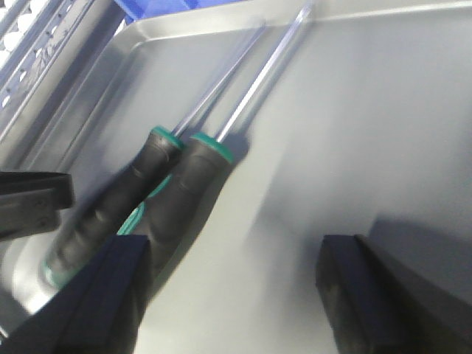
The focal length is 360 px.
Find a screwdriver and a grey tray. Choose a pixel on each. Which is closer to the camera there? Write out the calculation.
Screwdriver: at (104, 217), depth ≈ 20.9 cm
Grey tray: at (358, 136), depth ≈ 18.2 cm
Depths: 18.2 < 20.9
Closer: grey tray
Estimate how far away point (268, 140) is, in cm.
21.1
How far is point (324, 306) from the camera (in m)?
0.11
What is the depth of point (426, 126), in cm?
16.8
